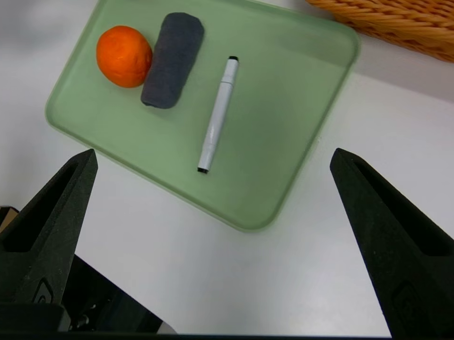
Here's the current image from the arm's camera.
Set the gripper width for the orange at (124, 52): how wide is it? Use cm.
Around 7.0 cm
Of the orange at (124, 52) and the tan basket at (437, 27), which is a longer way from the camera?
The orange
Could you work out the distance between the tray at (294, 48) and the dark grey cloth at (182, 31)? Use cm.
Around 13.9 cm
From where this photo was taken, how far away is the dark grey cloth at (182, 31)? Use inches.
Around 14.8 in
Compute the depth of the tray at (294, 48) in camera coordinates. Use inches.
Around 14.8 in
